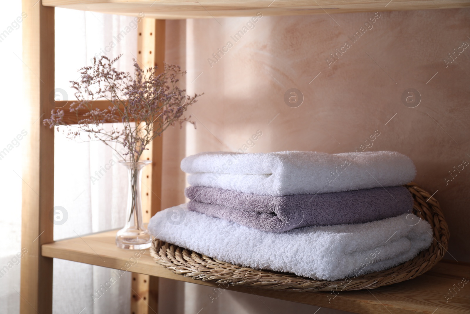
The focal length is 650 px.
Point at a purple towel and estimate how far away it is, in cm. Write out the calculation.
Pixel: (299, 207)
Opposite edges: (188, 207), (412, 207)
Size in the image = 412 - 188 = 224 px
Real size: about 30.4 cm
Distance from the camera = focal length * real size / size in the image = 650 * 30.4 / 224 = 88.2 cm
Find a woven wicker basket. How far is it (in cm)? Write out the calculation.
Pixel: (300, 283)
Opposite edges: (157, 262), (446, 245)
Size in the image = sqrt((446 - 157)^2 + (262 - 245)^2) = 289 px
Real size: about 38.6 cm
Distance from the camera = focal length * real size / size in the image = 650 * 38.6 / 289 = 86.8 cm
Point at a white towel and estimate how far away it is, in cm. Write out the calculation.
Pixel: (298, 244)
Opposite edges: (150, 230), (427, 247)
Size in the image = sqrt((427 - 150)^2 + (247 - 230)^2) = 278 px
Real size: about 36.7 cm
Distance from the camera = focal length * real size / size in the image = 650 * 36.7 / 278 = 85.8 cm
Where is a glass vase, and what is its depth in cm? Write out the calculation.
Pixel: (134, 211)
Opposite edges: (133, 248), (135, 162)
Size in the image = sqrt((135 - 133)^2 + (248 - 162)^2) = 86 px
Real size: about 13.8 cm
Distance from the camera = focal length * real size / size in the image = 650 * 13.8 / 86 = 104.3 cm
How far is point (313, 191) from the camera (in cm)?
86.8
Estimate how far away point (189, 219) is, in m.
0.965
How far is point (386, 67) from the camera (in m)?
1.037
